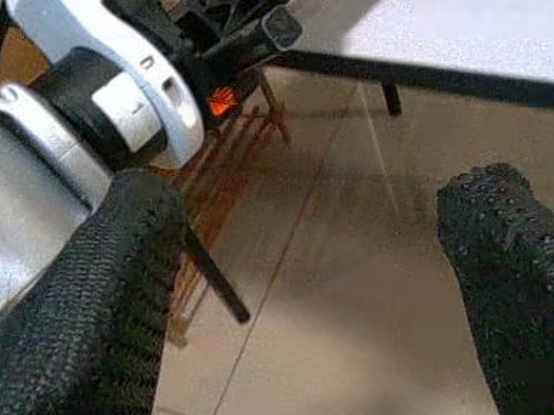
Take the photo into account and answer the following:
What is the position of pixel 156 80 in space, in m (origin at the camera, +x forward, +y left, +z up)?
(0.176, 0.038, 0.040)

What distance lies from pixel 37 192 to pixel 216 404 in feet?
2.838

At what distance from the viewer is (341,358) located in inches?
36.94

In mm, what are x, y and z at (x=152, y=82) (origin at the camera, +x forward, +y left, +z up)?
(176, 39, 39)

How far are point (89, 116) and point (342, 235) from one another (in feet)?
3.050

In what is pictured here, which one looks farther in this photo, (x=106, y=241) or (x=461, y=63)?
(x=461, y=63)

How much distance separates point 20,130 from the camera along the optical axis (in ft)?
0.541

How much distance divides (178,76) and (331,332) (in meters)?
0.834

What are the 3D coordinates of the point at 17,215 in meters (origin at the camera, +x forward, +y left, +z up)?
(0.160, 0.072, -0.002)

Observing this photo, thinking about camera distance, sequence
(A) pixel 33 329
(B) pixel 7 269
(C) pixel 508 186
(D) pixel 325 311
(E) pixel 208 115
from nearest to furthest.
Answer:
(A) pixel 33 329 < (C) pixel 508 186 < (B) pixel 7 269 < (E) pixel 208 115 < (D) pixel 325 311

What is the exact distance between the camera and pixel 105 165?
0.582ft

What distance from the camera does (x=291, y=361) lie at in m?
0.965

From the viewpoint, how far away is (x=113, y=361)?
6.6 centimetres

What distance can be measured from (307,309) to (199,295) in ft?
0.684

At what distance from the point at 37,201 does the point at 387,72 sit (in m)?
0.158

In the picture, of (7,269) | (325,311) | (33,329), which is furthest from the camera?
(325,311)

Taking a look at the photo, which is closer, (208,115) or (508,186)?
(508,186)

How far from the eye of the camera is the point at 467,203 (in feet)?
0.291

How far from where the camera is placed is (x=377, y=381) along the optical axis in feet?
2.954

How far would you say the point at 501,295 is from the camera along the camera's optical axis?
3.20 inches

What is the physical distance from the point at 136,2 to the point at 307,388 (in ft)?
2.709

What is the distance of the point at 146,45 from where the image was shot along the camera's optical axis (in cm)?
18.0

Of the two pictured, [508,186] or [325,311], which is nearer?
[508,186]
